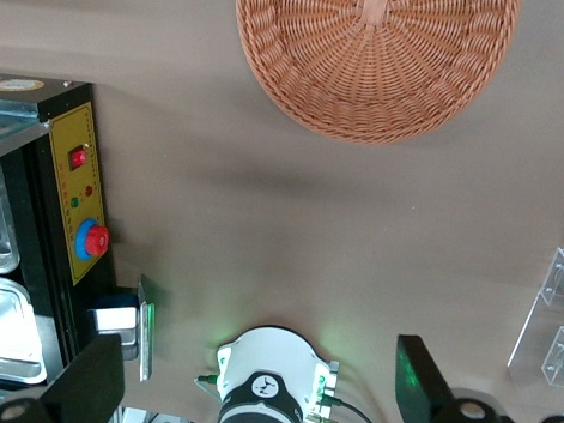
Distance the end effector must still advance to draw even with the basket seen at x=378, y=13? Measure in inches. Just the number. 15.4
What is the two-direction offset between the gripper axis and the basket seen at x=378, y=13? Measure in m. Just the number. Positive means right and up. (0.105, 0.191)
